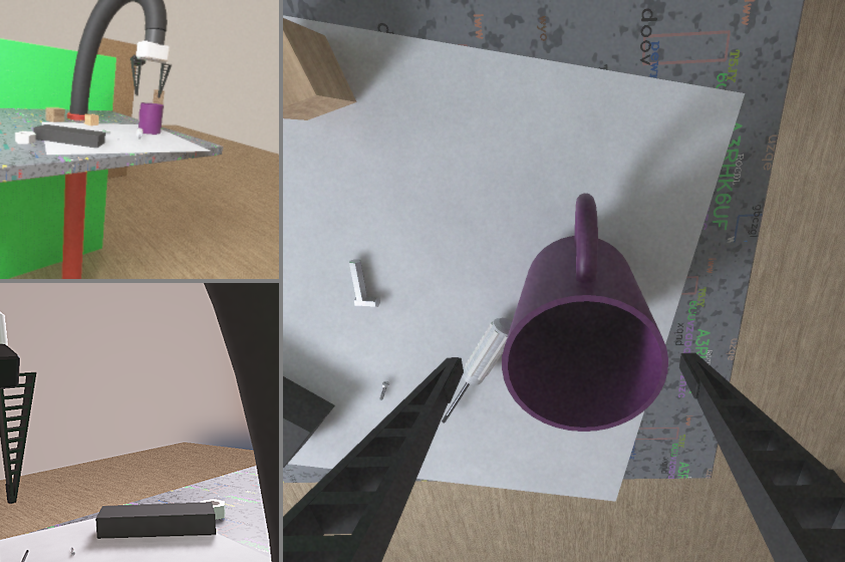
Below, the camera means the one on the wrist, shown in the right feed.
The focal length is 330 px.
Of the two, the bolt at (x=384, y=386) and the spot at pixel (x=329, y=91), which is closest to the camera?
spot at pixel (x=329, y=91)
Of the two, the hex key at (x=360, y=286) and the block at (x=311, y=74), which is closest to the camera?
block
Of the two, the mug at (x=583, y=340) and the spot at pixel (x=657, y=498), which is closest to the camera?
mug at (x=583, y=340)
